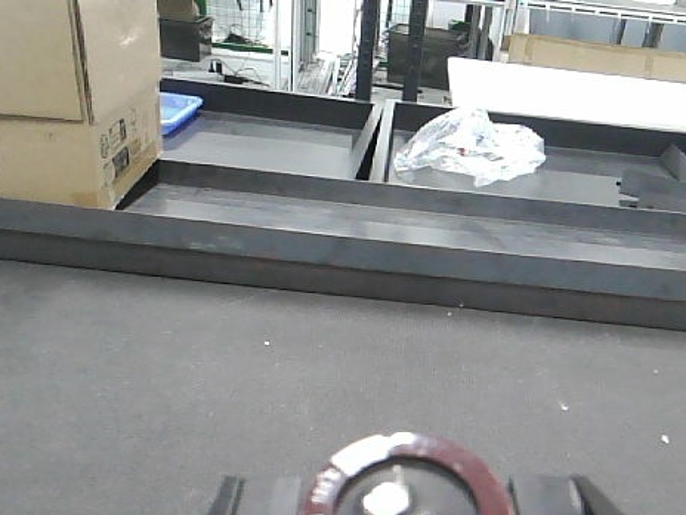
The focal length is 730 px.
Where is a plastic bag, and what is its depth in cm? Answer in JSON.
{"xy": [459, 141], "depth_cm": 147.4}
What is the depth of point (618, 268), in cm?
82.6
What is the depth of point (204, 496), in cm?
56.6
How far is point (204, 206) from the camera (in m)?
1.018
